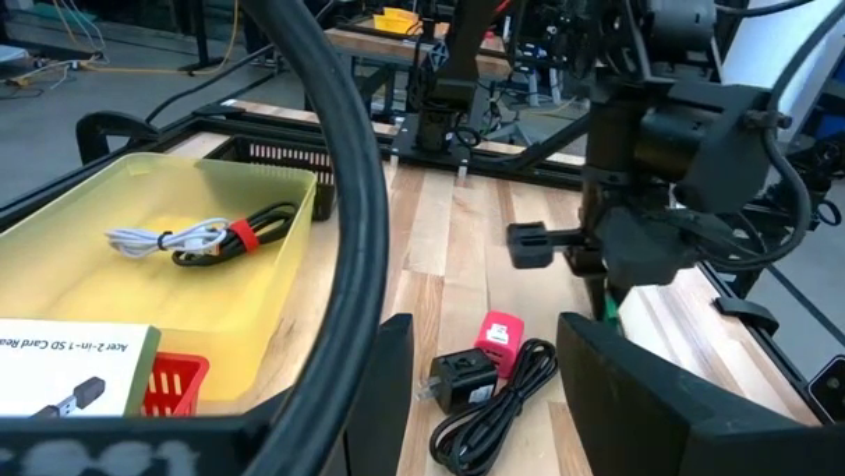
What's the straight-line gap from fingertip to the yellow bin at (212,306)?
approx. 13.2 inches
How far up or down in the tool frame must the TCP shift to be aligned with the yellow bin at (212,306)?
4.4 inches down
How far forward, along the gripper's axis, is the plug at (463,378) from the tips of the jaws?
approx. 6.5 inches
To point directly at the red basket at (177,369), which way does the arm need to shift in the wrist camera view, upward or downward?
down
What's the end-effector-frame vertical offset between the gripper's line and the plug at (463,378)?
5.1 inches down
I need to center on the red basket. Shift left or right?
left
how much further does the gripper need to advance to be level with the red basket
approx. 4.5 inches
